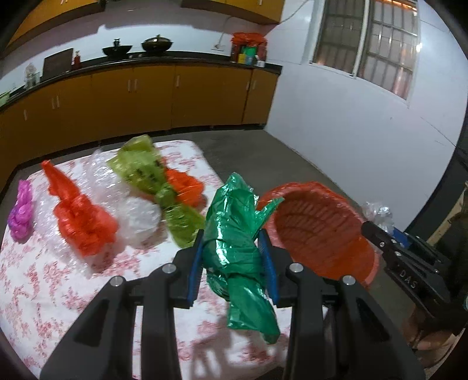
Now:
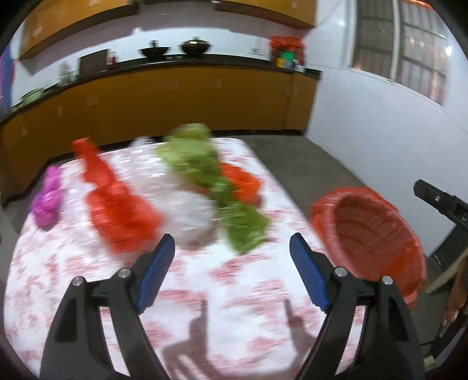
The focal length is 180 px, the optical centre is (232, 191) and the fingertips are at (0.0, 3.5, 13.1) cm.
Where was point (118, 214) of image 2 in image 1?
[81, 223]
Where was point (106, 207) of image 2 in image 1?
[71, 217]
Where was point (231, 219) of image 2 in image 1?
[174, 220]
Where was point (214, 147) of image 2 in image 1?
[163, 153]
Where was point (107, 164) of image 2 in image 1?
[69, 179]
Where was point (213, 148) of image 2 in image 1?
[161, 155]
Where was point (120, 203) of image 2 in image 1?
[82, 213]
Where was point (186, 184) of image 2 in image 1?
[136, 191]
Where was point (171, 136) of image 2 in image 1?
[121, 149]
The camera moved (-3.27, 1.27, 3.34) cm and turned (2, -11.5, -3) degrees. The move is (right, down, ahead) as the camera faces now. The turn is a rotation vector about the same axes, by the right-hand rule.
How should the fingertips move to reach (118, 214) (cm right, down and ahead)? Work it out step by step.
In image 1: (81, 223)
Lens distortion: too large to triangulate
Depth ≈ 16.7 cm
Right of the camera ≈ -12.5 cm
Down from the camera ≈ 2.5 cm
Offset = (right, down, depth) - fingertips = (-12.5, 2.5, 16.7) - (0.0, 3.5, 13.1) = (-12.5, -1.0, 3.6) cm
Between the fingers? no
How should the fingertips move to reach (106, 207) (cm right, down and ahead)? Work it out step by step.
In image 1: (71, 217)
Lens distortion: too large to triangulate
Depth ≈ 16.1 cm
Right of the camera ≈ -13.9 cm
Down from the camera ≈ 1.7 cm
Offset = (right, down, depth) - fingertips = (-13.9, 1.7, 16.1) - (0.0, 3.5, 13.1) = (-13.9, -1.8, 3.0) cm
Between the fingers? no
